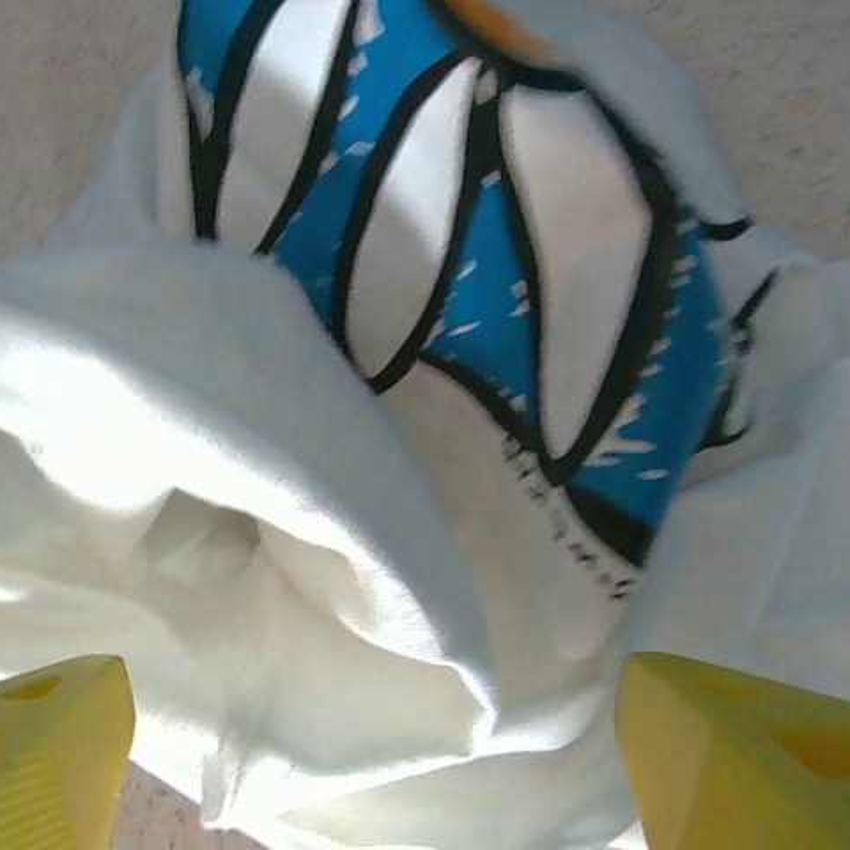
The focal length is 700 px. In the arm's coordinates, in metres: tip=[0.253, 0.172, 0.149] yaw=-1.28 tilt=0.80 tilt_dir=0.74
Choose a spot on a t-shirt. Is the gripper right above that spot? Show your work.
T-shirt: at (236, 532)
Where the gripper would land: (478, 661)
Gap right in the image ≈ -0.066 m
Gap up in the image ≈ 0.031 m
Image right, in the arm's axes = (cos(yaw), sin(yaw)) = (cos(-1.28), sin(-1.28)) = (0.287, -0.958)
Image up, in the arm's axes = (-sin(yaw), cos(yaw)) = (0.958, 0.287)
Move = gap right · image right + gap up · image up = -0.066 · (0.287, -0.958) + 0.031 · (0.958, 0.287) = (0.011, 0.072) m
Goal = tip + move = (0.253, 0.172) + (0.011, 0.072) = (0.264, 0.244) m
Distance to move = √(0.011² + 0.072²) = 0.073 m
Lined up (within 0.02 m)? 0.073 ≥ 0.02, so no
